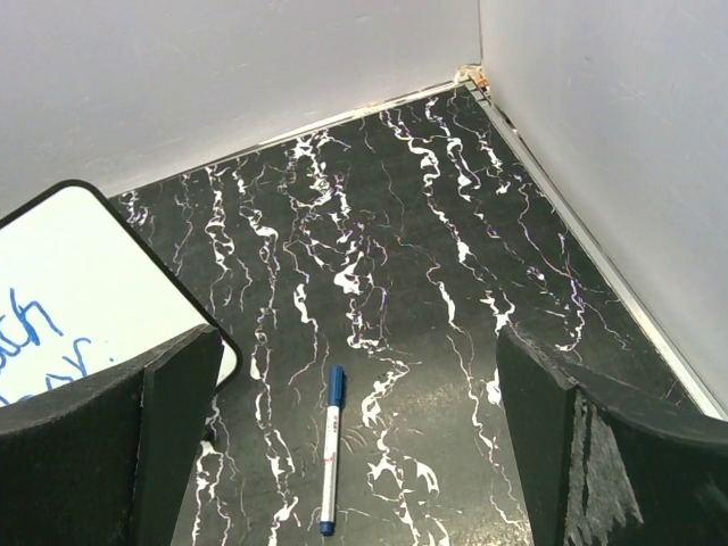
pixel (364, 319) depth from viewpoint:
488 millimetres.
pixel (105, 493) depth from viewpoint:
84 millimetres.
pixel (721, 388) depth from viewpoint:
369 millimetres.
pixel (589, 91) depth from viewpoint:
442 millimetres.
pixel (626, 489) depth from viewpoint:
68 millimetres.
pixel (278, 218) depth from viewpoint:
610 millimetres.
